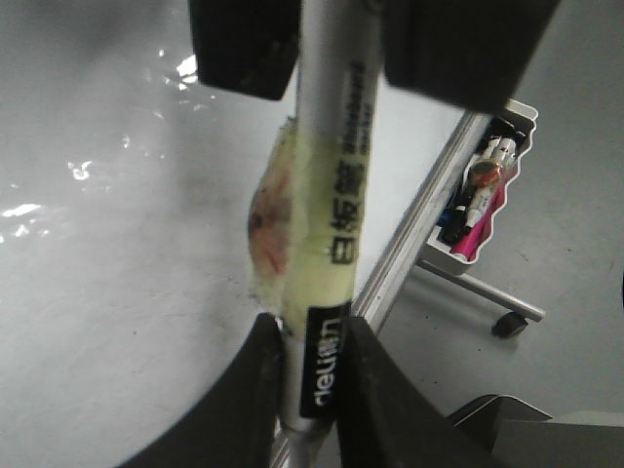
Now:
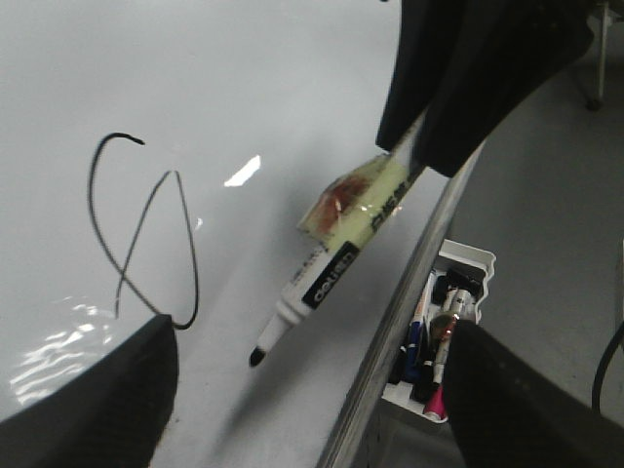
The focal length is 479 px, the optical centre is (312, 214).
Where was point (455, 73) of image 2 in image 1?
moved
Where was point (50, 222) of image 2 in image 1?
out of view
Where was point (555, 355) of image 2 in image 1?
[555, 228]
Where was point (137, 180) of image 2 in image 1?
out of view
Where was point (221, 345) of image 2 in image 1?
hidden
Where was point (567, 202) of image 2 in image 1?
[605, 76]
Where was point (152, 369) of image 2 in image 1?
on the gripper
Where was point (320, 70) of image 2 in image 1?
out of view
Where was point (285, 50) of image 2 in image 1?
out of view
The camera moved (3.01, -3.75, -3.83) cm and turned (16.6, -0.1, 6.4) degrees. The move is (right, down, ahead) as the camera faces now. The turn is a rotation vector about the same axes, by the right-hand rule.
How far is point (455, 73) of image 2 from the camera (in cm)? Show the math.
Same point in image 1: it moved, so can't triangulate
Depth ≈ 16.5 cm
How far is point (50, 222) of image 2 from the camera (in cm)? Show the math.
Same point in image 1: out of view, so can't triangulate
Depth ≈ 20.6 cm
